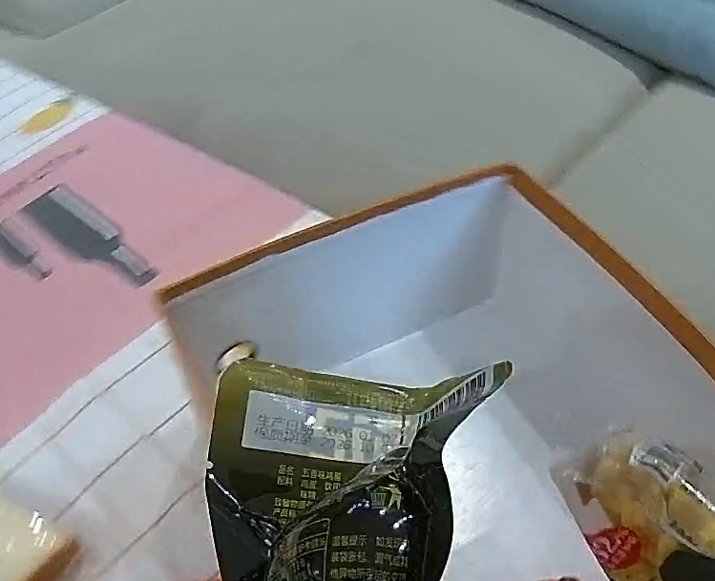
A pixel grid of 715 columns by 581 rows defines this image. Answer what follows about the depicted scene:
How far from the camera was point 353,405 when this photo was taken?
154mm

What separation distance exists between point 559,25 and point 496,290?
0.452m

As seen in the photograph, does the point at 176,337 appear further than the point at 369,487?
Yes

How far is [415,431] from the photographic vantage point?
148 mm

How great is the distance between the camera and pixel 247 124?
640 mm

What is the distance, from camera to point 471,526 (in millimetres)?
356

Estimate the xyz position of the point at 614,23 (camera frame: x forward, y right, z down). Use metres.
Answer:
(0.702, 0.272, -0.301)

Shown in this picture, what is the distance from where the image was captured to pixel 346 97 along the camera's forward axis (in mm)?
659

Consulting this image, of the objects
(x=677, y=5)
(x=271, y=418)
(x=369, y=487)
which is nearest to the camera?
(x=369, y=487)

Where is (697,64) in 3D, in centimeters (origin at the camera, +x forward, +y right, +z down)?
(65.0, 34.2, -24.7)

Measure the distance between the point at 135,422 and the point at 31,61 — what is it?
24.49 inches

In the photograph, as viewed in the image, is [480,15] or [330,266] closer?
[330,266]

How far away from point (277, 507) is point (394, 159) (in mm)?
472

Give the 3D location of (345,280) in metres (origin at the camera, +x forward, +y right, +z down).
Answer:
(0.382, -0.007, -0.005)

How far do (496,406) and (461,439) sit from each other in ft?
0.105

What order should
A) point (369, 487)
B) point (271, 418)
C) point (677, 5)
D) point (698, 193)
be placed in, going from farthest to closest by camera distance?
point (677, 5) > point (698, 193) > point (271, 418) > point (369, 487)

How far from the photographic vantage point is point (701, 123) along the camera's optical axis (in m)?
0.614

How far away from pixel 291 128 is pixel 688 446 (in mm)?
436

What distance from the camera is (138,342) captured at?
0.455 meters

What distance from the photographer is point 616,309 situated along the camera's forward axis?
1.165 feet

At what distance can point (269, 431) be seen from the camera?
0.153 meters
